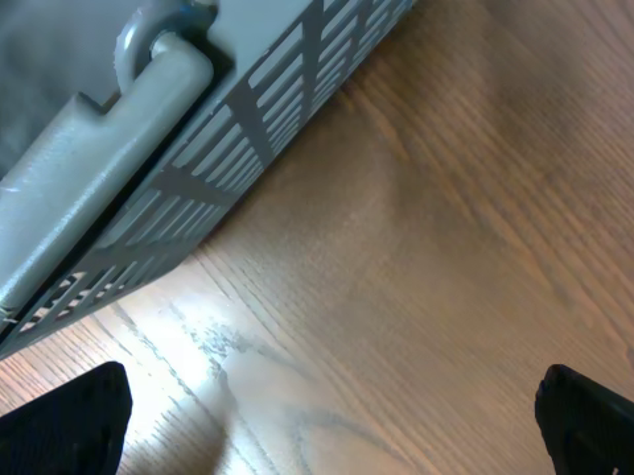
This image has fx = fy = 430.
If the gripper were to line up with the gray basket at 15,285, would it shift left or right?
left

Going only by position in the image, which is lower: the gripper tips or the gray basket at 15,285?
the gripper tips

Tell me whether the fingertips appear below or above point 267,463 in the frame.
above

